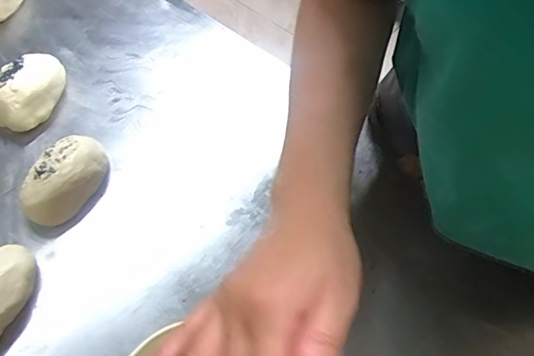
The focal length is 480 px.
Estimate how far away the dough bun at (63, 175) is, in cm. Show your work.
Endpoints: (97, 141), (27, 219)
Real span ~ 9.7 cm
Span in pixels = sqrt((97 - 27)**2 + (219 - 141)**2) = 105 px
Distance from the camera = focal length * real span / span in pixels = 480 * 9.7 / 105 = 44.3 cm
